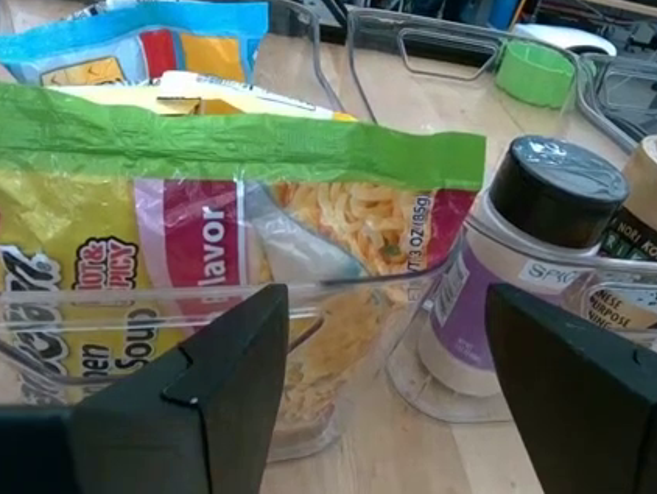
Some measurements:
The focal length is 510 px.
If the packet located at (x=145, y=39) were turned to face away from the spice jar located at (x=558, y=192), which way would it face in the image, left or right?
left
If the left and right halves of the photo were swapped, would the packet located at (x=145, y=39) end up in the right half?
yes
Which side of centre would the spice jar appear on in a copy of this photo wrongly mirrored left-to-right twice, left or right?
right
